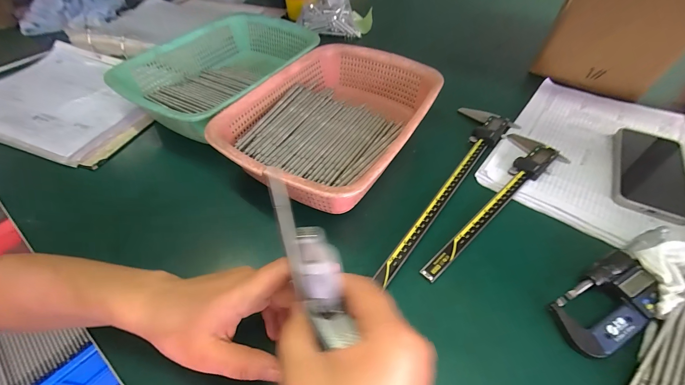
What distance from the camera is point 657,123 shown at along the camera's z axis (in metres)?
0.435

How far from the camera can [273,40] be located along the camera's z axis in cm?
54.9

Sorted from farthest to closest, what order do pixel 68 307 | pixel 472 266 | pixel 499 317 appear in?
pixel 472 266, pixel 499 317, pixel 68 307

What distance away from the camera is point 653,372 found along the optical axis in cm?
23.7

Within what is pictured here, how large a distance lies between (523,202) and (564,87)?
0.296 meters

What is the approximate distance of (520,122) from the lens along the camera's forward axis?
45.7 centimetres

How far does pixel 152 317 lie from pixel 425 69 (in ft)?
1.429

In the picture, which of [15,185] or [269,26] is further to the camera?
[269,26]

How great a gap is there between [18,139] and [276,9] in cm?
57.8

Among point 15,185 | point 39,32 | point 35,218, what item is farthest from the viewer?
point 39,32

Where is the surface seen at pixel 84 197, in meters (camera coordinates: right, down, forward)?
(-0.328, 0.006, 0.370)

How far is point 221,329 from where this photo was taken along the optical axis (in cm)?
20.0

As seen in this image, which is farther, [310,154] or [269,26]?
[269,26]

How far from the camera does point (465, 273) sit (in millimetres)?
305

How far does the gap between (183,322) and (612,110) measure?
2.085 feet

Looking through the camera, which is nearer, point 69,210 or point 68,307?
point 68,307

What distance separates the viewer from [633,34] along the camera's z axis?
0.482 metres

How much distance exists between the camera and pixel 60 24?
2.013ft

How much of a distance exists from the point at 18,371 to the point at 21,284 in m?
0.611

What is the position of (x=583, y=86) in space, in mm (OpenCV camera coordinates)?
(417, -183, 504)

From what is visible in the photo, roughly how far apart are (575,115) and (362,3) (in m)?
0.710

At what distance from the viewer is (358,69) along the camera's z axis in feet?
1.608

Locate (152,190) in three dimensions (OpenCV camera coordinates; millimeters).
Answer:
(-251, -2, 386)
